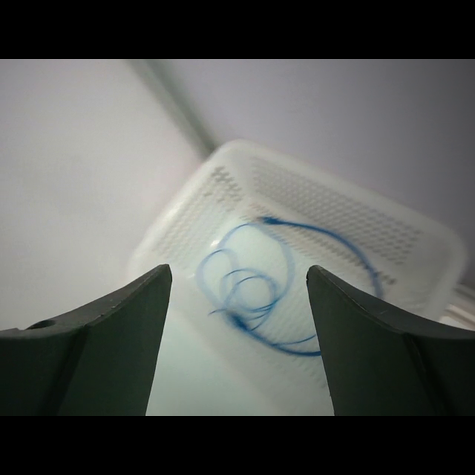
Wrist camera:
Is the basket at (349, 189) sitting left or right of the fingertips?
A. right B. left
A. right
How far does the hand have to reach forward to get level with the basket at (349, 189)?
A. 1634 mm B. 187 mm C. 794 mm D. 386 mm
B. 187 mm
